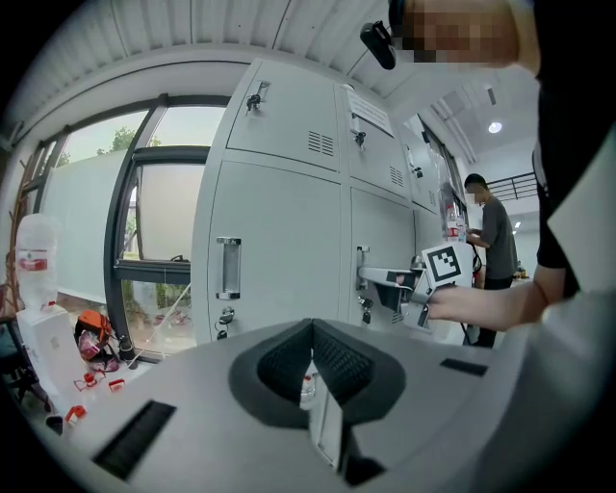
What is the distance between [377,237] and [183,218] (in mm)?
1187

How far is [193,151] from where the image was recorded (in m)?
0.769

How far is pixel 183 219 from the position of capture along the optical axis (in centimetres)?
83.6

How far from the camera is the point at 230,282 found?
0.747 ft

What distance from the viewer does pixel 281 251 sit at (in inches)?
10.49

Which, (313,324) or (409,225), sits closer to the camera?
(313,324)

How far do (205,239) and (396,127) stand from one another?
31.56 inches

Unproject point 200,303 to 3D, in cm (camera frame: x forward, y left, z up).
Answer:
(20.5, 18.4, -9.7)

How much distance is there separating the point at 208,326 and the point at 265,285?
0.129m

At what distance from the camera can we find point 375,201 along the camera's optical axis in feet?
1.221

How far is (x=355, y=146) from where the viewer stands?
0.362 metres

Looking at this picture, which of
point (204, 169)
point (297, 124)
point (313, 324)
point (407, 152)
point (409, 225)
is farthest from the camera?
point (407, 152)

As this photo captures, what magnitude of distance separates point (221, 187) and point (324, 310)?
31.7cm

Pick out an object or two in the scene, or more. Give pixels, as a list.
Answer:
- person (496, 251)

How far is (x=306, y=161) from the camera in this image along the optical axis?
298 millimetres

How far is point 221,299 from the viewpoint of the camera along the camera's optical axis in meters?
0.220

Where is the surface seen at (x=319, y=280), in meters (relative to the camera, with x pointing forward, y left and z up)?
(0.293, -0.021, -0.069)

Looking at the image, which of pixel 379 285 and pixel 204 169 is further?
pixel 379 285
